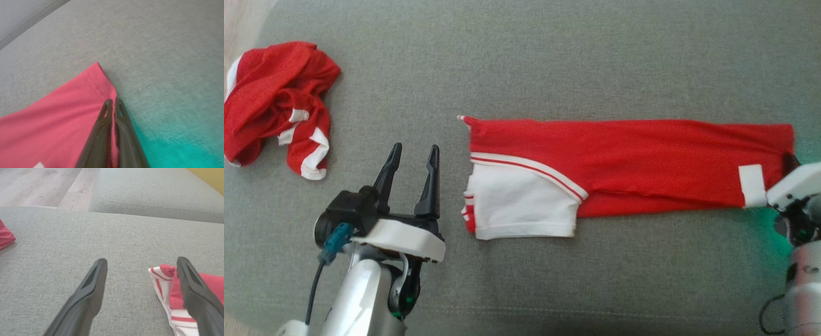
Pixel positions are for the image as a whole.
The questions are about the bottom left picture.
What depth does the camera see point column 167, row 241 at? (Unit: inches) 12.0 in, roughly.
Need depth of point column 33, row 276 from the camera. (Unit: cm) Around 23.1 cm.
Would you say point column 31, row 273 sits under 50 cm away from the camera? yes
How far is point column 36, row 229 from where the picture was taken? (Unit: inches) Roughly 12.7 in from the viewpoint.
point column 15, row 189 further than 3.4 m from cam no
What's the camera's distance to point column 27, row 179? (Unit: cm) Close to 162.0 cm.
